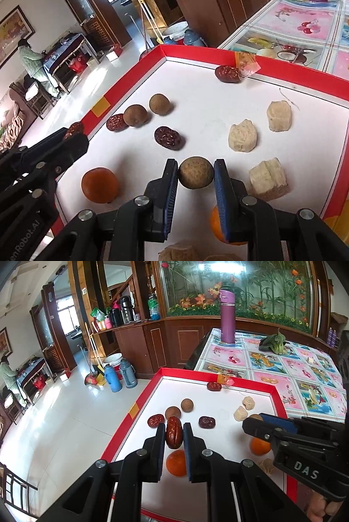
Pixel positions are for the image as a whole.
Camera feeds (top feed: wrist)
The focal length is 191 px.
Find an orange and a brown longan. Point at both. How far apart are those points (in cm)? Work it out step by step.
Orange: at (99, 185), depth ≈ 13.7 cm
Brown longan: at (196, 172), depth ≈ 11.2 cm
Difference across the image ≈ 8.4 cm
Depth difference = 13.7 - 11.2 = 2.5 cm
Total distance = √(difference across the image² + depth difference²) = √(8.4² + 2.5²) = 8.8 cm
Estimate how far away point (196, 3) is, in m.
1.320
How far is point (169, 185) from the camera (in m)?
0.091
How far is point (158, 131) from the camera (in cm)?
16.7
